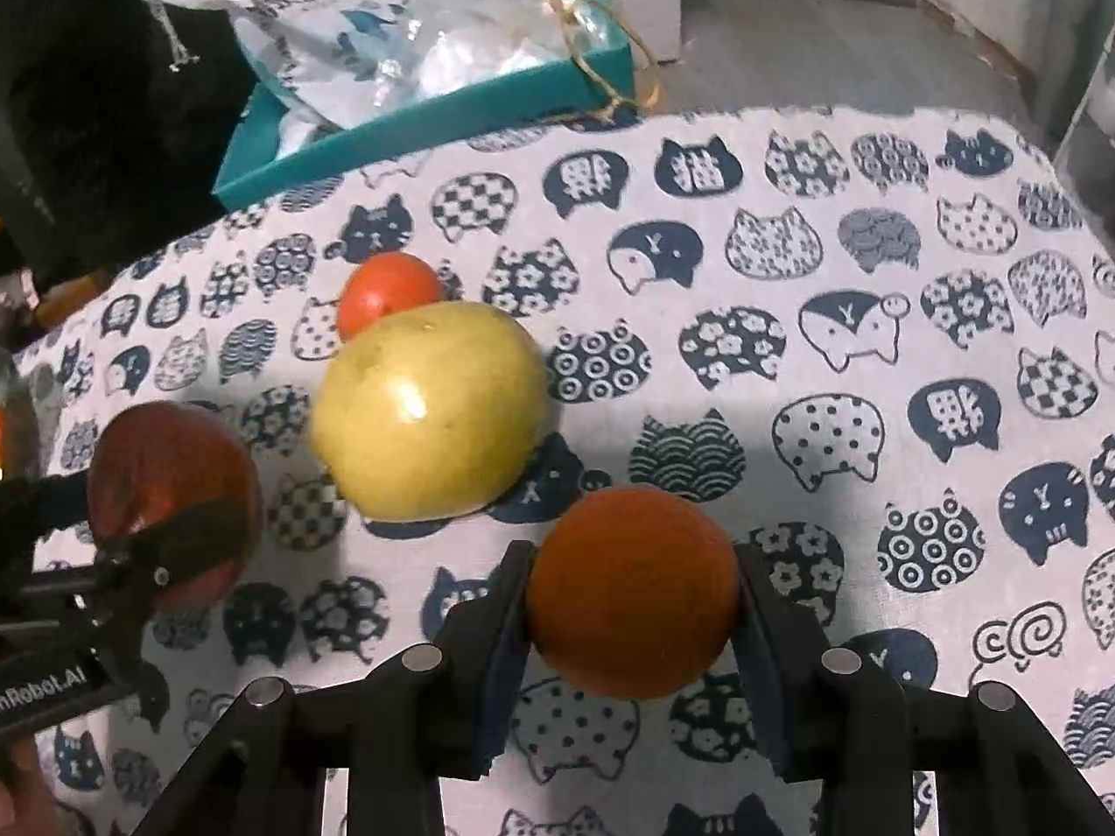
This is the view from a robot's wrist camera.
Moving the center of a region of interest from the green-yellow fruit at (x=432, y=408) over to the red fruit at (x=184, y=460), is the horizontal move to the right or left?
Left.
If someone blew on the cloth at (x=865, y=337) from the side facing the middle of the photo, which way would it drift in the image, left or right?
Right.
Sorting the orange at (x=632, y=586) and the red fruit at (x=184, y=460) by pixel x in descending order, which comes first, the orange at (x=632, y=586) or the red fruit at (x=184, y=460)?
The orange.
